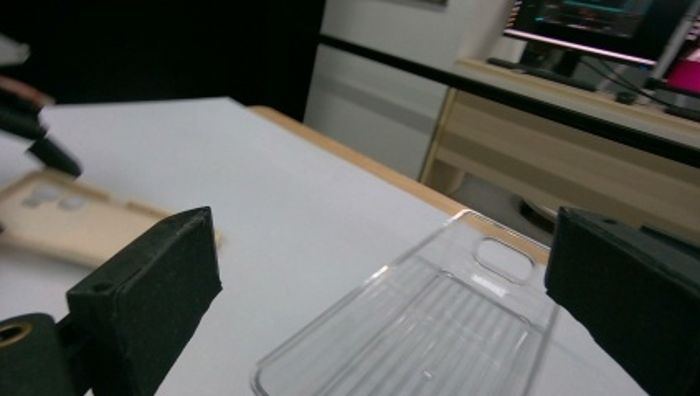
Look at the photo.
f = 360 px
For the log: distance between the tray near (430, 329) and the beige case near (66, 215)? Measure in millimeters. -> They're about 317 millimeters apart.
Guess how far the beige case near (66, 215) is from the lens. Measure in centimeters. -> That's 30.0 centimeters.
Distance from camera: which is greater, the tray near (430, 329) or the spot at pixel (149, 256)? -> The farther one is the tray near (430, 329).
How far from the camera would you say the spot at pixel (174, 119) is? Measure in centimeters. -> It's 56.8 centimeters away.
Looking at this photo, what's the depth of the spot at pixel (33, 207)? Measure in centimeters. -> The spot at pixel (33, 207) sits about 29.2 centimeters away.
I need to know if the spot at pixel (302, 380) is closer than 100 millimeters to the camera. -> no
